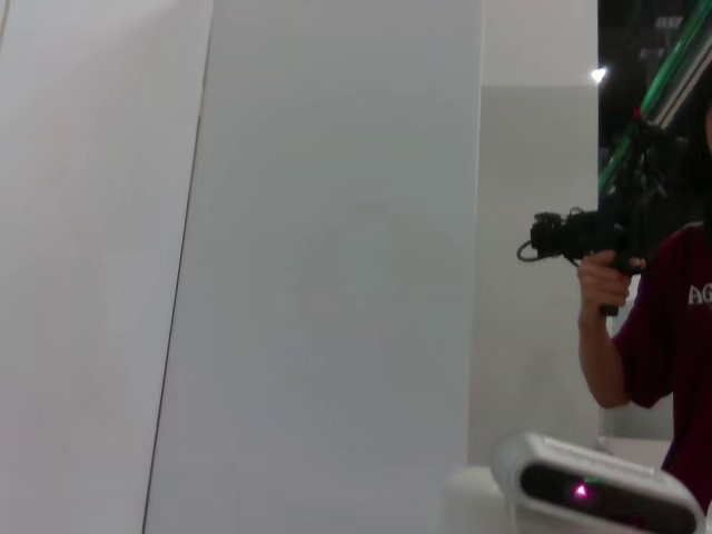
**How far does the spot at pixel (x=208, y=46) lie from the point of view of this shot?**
0.907 m

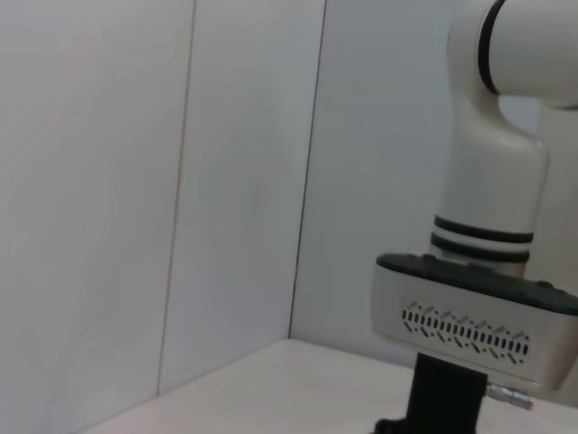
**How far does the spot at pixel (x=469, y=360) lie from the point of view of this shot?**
0.289 m

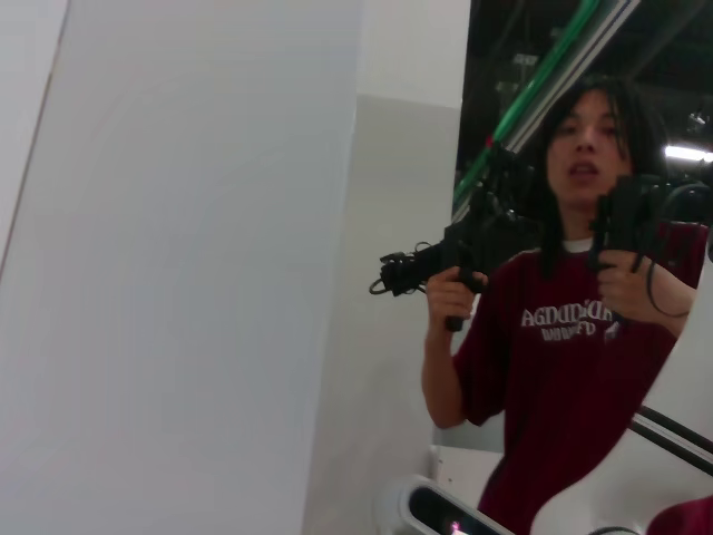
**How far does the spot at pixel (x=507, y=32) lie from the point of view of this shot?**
3.529 m

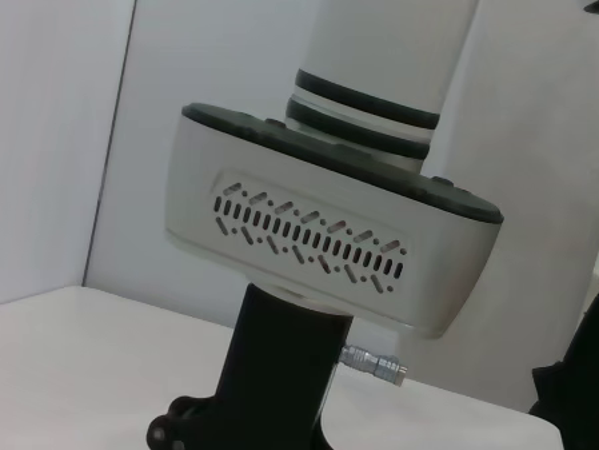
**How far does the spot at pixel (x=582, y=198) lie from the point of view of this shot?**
1.731 m

